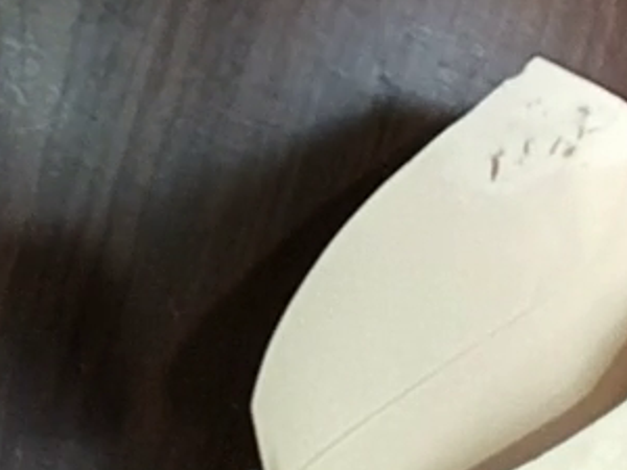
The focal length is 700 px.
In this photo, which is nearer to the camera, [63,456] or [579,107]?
[63,456]

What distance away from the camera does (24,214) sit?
14.9cm

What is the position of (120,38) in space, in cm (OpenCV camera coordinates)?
(-4.5, -4.5, 15.5)

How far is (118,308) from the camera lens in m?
0.16

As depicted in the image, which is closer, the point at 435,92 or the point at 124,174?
the point at 124,174

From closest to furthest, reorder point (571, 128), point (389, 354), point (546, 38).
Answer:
point (389, 354), point (571, 128), point (546, 38)

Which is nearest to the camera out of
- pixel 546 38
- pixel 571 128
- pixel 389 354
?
pixel 389 354

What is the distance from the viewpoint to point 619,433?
186 millimetres

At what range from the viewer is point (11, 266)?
0.15 metres

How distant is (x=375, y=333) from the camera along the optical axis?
148 millimetres

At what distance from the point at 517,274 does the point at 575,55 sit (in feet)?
0.28

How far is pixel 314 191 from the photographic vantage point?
0.18 metres

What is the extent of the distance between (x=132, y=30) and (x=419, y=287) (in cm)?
8.8

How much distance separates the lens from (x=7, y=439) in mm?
150

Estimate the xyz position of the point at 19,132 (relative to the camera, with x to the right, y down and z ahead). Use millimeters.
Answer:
(-66, -22, 148)

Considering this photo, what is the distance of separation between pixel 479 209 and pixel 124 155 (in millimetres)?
84

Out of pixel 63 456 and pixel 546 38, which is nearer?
pixel 63 456

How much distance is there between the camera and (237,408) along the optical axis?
17.2cm

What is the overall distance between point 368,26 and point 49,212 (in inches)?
3.72

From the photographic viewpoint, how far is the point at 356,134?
18.0cm

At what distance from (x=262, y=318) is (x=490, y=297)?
0.182ft

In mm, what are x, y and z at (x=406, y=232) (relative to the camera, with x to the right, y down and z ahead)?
(20, 0, 152)

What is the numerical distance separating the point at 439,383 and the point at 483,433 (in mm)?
20
